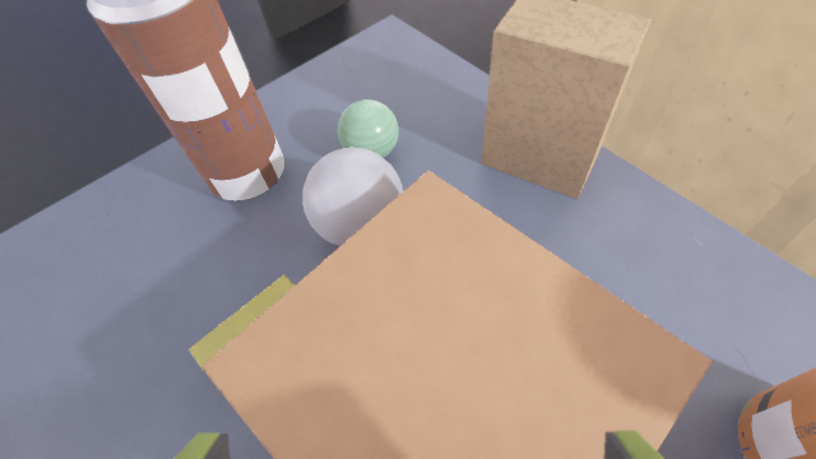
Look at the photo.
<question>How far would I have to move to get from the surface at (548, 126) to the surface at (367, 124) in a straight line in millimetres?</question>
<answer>107</answer>
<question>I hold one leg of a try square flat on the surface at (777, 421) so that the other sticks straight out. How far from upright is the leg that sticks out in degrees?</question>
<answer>90</answer>
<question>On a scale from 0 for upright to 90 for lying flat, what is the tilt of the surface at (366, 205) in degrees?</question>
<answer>39</answer>
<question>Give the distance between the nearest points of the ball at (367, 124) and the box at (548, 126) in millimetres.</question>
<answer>55</answer>
